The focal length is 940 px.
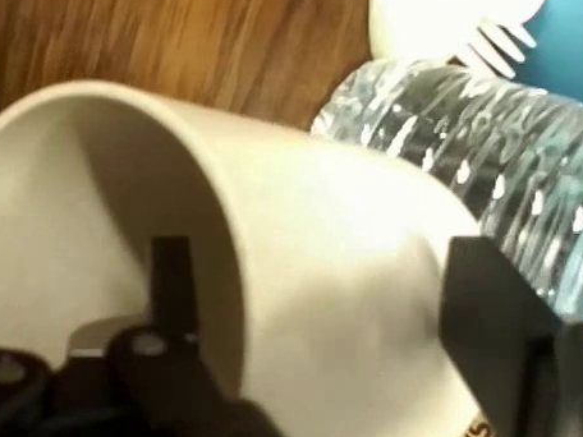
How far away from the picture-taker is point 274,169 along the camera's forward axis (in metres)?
0.152

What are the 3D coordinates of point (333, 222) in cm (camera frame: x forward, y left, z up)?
(15.6, -0.6, -0.1)

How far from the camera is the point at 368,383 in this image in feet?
0.522

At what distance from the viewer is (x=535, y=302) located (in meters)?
0.144

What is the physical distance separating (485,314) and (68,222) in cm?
8.4

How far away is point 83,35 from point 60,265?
4.8cm

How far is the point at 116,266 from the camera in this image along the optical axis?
0.196 metres

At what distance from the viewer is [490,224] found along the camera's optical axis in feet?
0.750

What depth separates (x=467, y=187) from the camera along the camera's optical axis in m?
0.234

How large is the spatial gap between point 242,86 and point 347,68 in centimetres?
4.4

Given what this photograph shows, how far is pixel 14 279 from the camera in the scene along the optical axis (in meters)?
0.177

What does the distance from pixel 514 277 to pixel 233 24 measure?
105 mm

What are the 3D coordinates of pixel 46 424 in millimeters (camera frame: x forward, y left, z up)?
(113, 30, -25)

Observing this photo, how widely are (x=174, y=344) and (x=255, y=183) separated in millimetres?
31

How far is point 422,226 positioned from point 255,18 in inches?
3.13

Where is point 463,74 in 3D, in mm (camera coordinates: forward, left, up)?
(261, -46, 39)

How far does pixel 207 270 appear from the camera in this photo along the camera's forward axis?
19.6 cm

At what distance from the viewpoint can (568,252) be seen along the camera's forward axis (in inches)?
8.53

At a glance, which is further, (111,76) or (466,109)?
(466,109)
